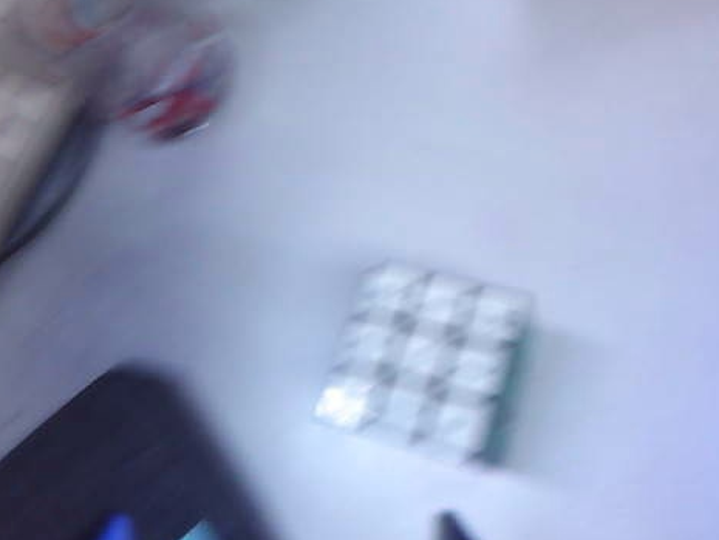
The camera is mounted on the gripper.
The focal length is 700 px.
From where this photo was taken, how far away is the spot at (279,381)? Tell me briefly.
=> The spot at (279,381) is at a depth of 32.8 cm.
whether the cube at (429,364) is farther from the viewer than the spot at (64,186)
=> no
How much distance separates the camera from the spot at (712,443)? Answer in a sentence.
=> The spot at (712,443) lies at roughly 26.8 cm from the camera.
Depth of the spot at (71,62) from the viewer? Answer in a sentence.
=> The distance between the lens and the spot at (71,62) is 31.8 cm.
The spot at (515,500): more than 20 cm from the lens or not?
=> yes
For my depth test, please say which of the spot at (252,197) and the spot at (693,263) is the farther object. Answer in a sentence.
=> Ranking the spot at (252,197) and the spot at (693,263) by depth, the farther comes out as the spot at (252,197).
